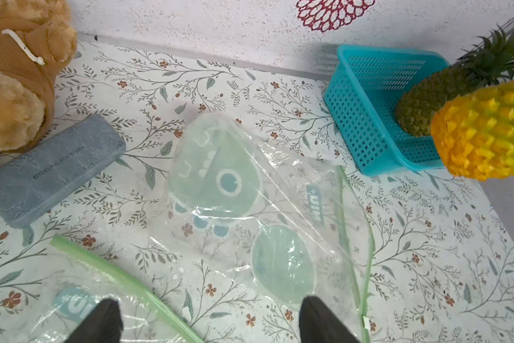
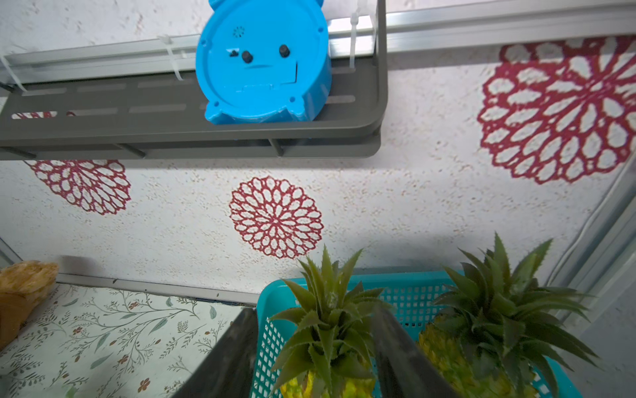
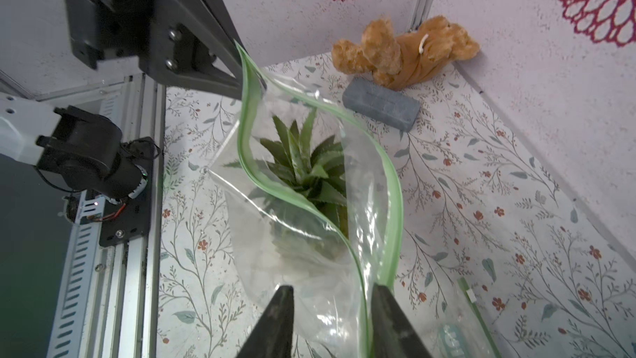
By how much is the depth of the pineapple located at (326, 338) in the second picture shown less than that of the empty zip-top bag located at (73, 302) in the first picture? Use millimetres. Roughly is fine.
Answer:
141
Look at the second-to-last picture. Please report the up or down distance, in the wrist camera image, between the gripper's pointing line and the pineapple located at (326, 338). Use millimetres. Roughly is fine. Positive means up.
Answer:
-85
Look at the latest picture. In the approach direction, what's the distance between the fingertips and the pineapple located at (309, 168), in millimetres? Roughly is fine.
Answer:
117
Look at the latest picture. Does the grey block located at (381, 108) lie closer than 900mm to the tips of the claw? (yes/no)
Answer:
Yes
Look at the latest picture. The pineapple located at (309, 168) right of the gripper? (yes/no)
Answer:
No
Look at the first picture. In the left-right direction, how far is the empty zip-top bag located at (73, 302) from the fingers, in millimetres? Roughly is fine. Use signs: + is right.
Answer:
-162
